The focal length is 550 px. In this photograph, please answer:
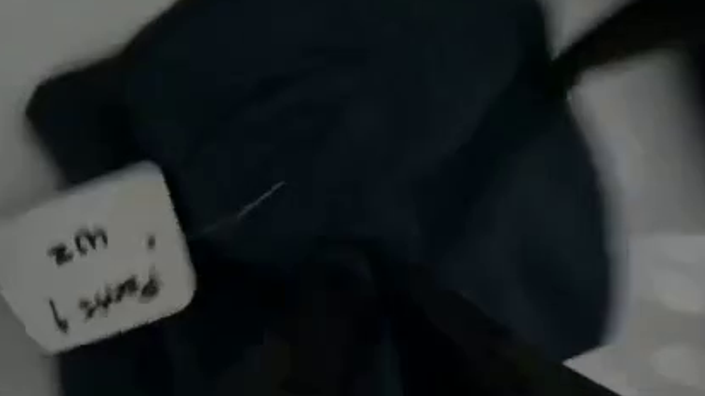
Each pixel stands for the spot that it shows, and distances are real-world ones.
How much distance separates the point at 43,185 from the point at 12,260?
2.7 centimetres

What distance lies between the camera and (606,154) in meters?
0.281

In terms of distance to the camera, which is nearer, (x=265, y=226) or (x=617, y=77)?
(x=265, y=226)

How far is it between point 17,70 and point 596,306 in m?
0.221

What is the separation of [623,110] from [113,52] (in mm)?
251

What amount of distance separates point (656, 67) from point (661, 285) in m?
0.121

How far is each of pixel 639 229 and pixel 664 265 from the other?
2.9 centimetres

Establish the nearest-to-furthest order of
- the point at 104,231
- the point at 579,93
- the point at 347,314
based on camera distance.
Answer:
1. the point at 347,314
2. the point at 104,231
3. the point at 579,93

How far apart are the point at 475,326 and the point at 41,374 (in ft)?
0.401

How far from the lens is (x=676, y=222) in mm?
311

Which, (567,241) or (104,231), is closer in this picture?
(104,231)

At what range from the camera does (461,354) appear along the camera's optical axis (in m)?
0.069

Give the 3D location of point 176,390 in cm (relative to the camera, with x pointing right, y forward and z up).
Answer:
(-4.6, 14.1, -5.0)

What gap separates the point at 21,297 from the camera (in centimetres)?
12.7

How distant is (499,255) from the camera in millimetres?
200

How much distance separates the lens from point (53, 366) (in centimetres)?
14.3

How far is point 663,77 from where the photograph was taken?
1.037 feet

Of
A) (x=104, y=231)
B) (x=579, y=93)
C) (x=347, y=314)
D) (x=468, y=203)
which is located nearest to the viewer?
(x=347, y=314)

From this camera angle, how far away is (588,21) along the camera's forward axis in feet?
0.924

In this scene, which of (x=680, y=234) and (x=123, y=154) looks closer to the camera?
(x=123, y=154)

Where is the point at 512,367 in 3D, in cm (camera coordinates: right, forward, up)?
(1.9, 6.6, -2.0)

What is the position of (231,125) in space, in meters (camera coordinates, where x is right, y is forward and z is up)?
(-0.032, 0.143, 0.019)

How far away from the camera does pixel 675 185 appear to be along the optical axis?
1.029 feet
